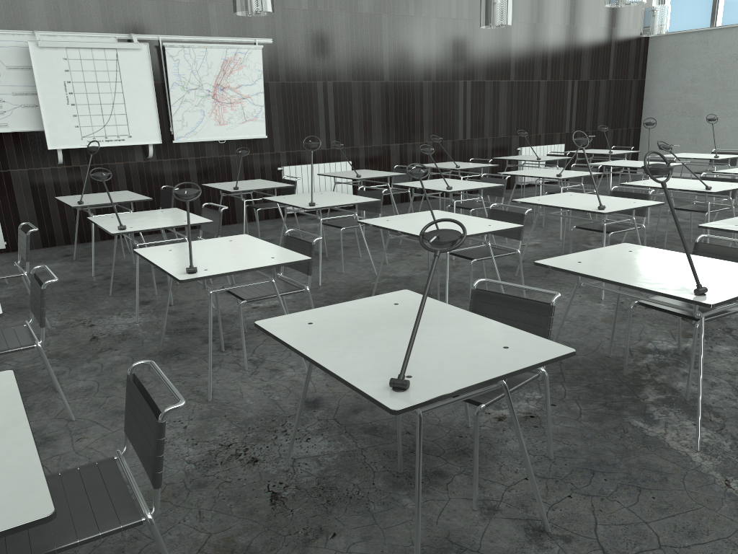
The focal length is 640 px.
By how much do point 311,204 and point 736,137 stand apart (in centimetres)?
910

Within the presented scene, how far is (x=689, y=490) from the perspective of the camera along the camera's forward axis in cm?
238

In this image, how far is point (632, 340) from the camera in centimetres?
385

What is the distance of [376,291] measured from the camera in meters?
5.06

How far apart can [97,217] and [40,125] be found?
265 cm

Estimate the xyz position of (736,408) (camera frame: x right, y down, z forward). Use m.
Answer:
(1.71, 0.61, 2.97)

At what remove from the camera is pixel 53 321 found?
15.0 feet

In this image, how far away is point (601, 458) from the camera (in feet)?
8.54

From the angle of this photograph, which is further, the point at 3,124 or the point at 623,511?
the point at 3,124

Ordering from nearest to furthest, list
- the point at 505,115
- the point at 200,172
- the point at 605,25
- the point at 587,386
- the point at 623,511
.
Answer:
the point at 623,511, the point at 587,386, the point at 200,172, the point at 505,115, the point at 605,25

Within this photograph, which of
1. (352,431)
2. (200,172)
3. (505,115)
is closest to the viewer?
(352,431)

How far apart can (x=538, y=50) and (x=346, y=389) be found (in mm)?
8935

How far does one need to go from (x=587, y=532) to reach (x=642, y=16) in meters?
8.57

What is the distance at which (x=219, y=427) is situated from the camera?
2957 mm

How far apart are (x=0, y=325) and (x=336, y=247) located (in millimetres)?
3211

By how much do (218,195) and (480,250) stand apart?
4575 millimetres

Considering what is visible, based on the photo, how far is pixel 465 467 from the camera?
2.57m

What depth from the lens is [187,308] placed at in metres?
4.76

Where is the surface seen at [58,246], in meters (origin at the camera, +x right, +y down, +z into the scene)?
(-3.51, -0.35, 7.21)

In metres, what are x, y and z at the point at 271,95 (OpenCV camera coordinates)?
(-1.26, -2.33, 8.22)

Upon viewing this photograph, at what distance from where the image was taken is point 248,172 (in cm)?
826

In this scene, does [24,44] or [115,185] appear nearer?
[24,44]
